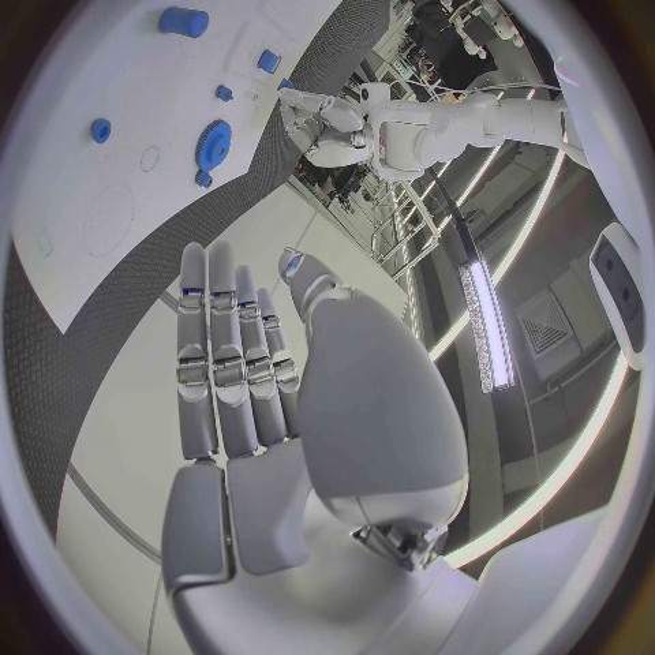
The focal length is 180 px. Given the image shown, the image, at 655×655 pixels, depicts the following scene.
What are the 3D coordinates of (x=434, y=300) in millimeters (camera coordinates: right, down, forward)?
(1728, -327, 2489)

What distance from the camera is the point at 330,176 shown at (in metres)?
1.761

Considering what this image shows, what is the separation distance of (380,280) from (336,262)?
1.114 ft

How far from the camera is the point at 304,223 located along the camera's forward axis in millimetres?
1325

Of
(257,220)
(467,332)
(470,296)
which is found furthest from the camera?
(467,332)

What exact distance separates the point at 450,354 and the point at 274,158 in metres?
2.604

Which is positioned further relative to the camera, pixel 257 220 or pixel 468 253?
pixel 257 220

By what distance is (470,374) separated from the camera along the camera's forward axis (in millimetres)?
1788

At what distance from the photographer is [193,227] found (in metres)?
0.284

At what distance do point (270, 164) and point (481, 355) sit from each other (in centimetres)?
79.1

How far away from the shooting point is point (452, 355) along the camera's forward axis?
2098 mm

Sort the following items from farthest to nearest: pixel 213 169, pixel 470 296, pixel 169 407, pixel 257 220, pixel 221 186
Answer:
pixel 257 220
pixel 169 407
pixel 470 296
pixel 221 186
pixel 213 169

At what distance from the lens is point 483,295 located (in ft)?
1.594

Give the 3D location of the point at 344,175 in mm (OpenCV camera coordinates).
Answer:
(257, -1317, 1731)

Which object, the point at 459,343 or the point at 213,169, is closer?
the point at 213,169

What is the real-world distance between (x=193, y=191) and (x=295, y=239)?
117.3 centimetres

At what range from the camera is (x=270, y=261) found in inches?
51.02

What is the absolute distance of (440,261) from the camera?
252.8cm

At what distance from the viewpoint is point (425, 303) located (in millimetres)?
2627

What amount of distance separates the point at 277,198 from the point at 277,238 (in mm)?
249

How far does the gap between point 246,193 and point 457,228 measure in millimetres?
737

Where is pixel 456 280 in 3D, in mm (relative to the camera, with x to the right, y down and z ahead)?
(1961, -548, 2221)

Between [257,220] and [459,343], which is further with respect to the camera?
[459,343]
